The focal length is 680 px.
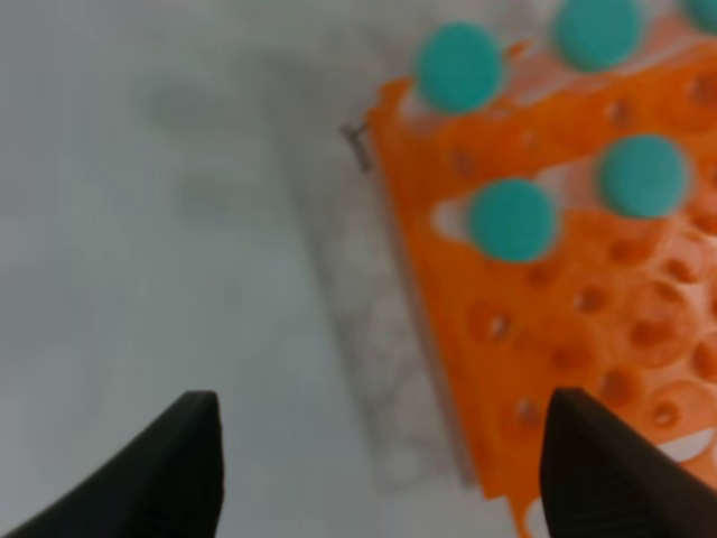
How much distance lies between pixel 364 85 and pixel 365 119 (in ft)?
0.044

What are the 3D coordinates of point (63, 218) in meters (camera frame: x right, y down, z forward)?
(-0.115, -0.018, 0.269)

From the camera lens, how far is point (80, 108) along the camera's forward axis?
0.880 feet

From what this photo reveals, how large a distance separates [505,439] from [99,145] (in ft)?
0.643

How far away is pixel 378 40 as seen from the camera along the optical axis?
0.912 feet

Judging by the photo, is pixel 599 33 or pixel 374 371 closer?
pixel 599 33

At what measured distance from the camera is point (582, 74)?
184mm

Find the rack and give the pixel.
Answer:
[560,303]

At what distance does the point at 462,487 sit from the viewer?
0.952ft

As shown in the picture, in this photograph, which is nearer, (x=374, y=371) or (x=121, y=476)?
(x=121, y=476)

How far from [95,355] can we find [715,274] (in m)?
0.245

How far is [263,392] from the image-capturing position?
280 mm

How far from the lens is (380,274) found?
0.282 m

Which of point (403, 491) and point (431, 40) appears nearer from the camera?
point (431, 40)

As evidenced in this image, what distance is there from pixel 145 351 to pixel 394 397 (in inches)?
4.07

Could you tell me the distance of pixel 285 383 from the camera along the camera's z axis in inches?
11.03

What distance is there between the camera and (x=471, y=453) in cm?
28.8

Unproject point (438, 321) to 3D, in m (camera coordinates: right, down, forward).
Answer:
(0.033, 0.023, 0.279)
